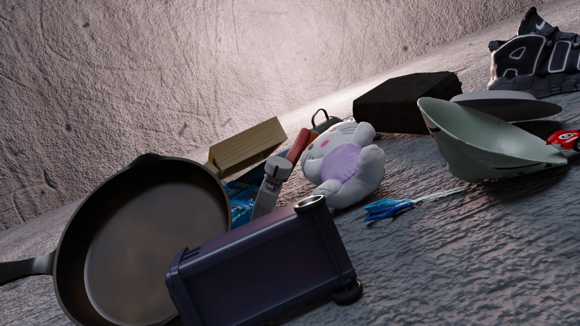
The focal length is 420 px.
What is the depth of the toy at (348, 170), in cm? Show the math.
Opposite edges: (307, 180), (381, 148)
Actual span across the view ≈ 12.6 cm
Span in pixels = √((381 - 307)² + (180 - 148)²) = 81 px
Depth = focal length × actual span / span in pixels = 420 × 12.6 / 81 = 65.3 cm
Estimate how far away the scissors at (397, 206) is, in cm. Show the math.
Opposite edges: (363, 207), (465, 188)
Actual span across the view ≈ 12.6 cm
Span in pixels = √((465 - 363)² + (207 - 188)²) = 104 px
Depth = focal length × actual span / span in pixels = 420 × 12.6 / 104 = 50.9 cm
